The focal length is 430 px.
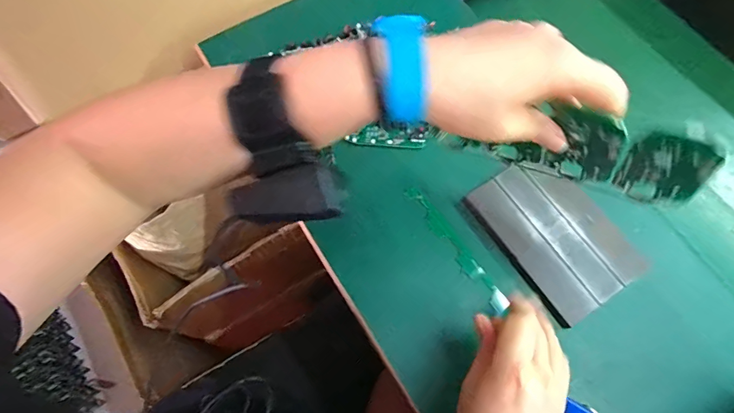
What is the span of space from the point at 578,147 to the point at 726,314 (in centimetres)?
26.0

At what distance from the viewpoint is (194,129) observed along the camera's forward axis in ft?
0.807

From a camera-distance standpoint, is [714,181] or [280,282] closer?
[714,181]

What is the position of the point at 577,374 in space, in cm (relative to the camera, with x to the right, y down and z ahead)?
(18.2, 14.5, 37.0)

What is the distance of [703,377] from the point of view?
1.232ft

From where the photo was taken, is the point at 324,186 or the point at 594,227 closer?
the point at 324,186

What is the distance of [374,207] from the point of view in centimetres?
42.4

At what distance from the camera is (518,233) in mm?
404

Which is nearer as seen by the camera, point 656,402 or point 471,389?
point 471,389

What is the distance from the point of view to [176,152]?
25.0cm

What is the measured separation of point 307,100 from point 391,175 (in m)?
0.205

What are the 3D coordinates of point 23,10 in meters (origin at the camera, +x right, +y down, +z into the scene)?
(-0.387, -0.221, 0.481)

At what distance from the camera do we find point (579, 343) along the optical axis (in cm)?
37.8

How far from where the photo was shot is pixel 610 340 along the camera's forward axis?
0.383 m

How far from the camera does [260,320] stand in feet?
2.647

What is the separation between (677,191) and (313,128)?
0.800 ft

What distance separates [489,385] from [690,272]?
0.263 m

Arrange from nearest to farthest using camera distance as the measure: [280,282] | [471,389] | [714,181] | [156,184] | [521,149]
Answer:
[156,184], [471,389], [521,149], [714,181], [280,282]

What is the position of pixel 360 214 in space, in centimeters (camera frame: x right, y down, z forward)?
(-0.6, 0.8, 42.3)

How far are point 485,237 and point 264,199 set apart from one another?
0.764ft

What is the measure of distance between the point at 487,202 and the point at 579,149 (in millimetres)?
129

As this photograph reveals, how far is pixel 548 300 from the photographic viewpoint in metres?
0.387

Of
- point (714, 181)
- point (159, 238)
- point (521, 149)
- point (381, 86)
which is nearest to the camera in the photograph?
point (381, 86)
